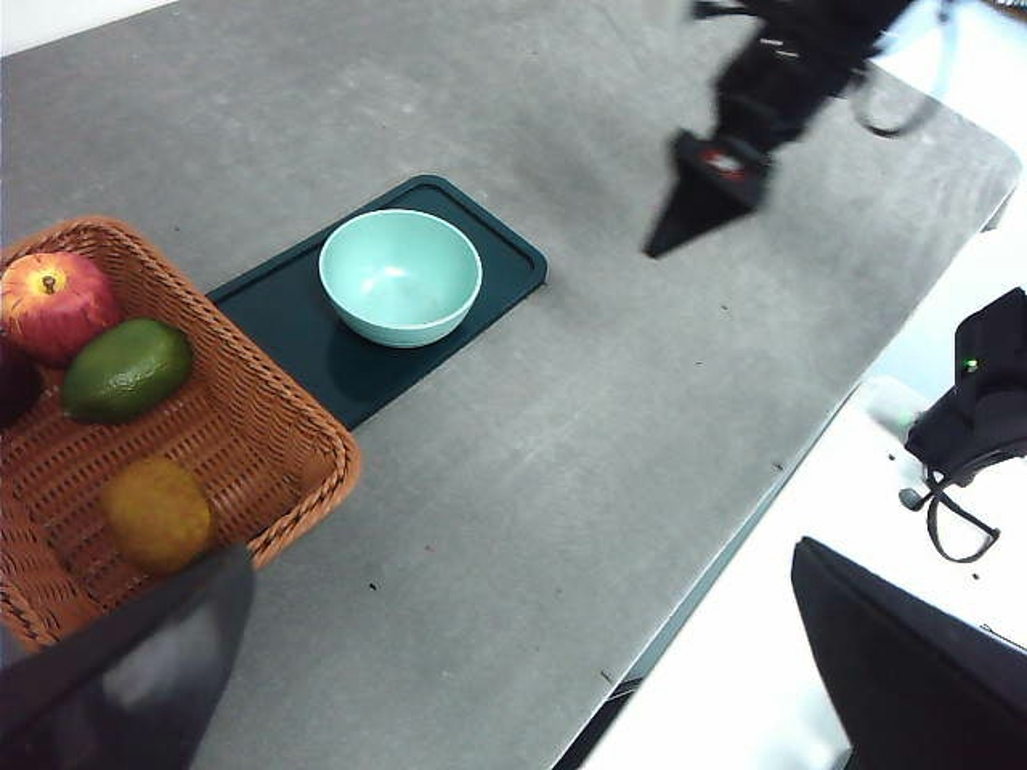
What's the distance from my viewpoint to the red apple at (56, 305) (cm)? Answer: Maybe 45.9 cm.
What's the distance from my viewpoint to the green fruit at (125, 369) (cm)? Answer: Maybe 46.1 cm.
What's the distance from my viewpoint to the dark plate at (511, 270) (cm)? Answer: Maybe 63.9 cm.
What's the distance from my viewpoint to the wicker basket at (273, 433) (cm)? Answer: Maybe 48.2 cm.
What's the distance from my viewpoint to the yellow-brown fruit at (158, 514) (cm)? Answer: Maybe 41.6 cm.
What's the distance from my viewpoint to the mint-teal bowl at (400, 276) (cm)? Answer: Maybe 60.5 cm.
